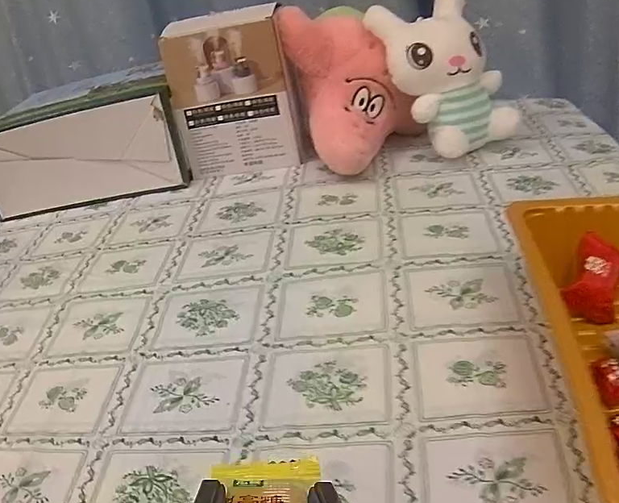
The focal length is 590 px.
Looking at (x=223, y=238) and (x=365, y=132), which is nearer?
(x=223, y=238)

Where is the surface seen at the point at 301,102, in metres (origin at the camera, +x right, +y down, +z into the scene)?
(-0.007, -0.180, 0.715)

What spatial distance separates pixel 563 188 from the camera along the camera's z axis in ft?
1.877

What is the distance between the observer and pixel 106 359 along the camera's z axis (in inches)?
17.95

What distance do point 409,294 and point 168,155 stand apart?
363 mm

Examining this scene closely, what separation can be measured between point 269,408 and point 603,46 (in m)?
0.760

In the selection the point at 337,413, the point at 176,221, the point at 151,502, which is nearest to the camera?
the point at 151,502

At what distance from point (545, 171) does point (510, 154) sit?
0.059 metres

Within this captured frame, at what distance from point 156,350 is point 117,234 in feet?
0.743

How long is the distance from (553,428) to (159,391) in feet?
0.882

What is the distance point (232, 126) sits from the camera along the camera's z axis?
0.692 meters

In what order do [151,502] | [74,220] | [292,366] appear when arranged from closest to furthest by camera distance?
[151,502] → [292,366] → [74,220]

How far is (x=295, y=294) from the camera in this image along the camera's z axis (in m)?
0.487

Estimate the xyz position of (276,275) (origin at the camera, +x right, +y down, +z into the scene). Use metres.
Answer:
(-0.028, 0.020, 0.512)

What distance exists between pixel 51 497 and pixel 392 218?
37.7 cm

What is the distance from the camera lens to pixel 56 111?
2.221 feet

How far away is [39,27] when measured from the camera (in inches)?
40.00

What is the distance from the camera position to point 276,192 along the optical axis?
0.656 metres

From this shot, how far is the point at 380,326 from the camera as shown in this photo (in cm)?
43.8

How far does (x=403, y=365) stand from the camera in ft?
1.305

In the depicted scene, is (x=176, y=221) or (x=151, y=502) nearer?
(x=151, y=502)

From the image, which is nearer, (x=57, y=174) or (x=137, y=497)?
(x=137, y=497)

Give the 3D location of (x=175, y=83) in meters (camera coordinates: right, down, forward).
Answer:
(-0.150, -0.198, 0.670)
